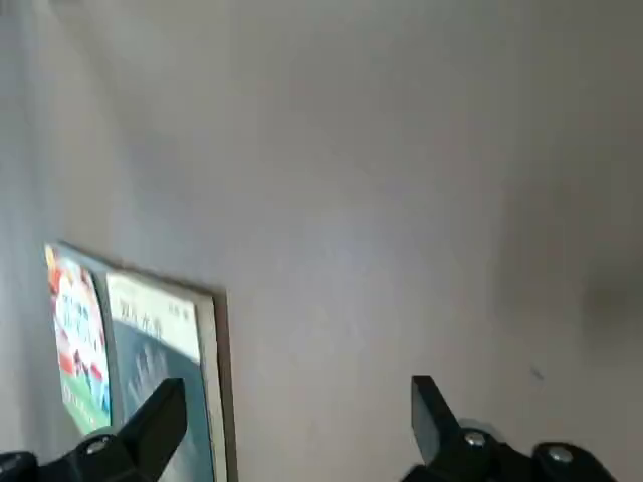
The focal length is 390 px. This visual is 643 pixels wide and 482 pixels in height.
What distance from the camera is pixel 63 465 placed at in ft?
0.304

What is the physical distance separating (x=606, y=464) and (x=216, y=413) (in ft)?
0.906

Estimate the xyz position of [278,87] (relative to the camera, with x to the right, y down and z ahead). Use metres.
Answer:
(-0.027, -0.095, 0.239)

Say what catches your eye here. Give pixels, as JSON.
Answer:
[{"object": "books", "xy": [166, 373]}]

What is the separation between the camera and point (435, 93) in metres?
0.182

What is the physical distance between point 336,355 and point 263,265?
7.9cm

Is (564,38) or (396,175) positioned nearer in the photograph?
(564,38)

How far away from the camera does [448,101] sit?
18.0 centimetres

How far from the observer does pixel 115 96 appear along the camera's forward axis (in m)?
0.358

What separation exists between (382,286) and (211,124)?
17.2 centimetres

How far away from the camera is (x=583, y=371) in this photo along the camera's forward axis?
6.46 inches

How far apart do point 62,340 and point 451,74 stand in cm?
58.2

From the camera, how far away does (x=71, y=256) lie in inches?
18.55

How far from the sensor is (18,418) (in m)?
0.777

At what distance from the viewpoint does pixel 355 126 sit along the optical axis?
211 mm

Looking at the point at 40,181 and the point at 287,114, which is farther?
the point at 40,181

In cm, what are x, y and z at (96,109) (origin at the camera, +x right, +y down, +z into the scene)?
(-22.4, -13.2, 38.3)
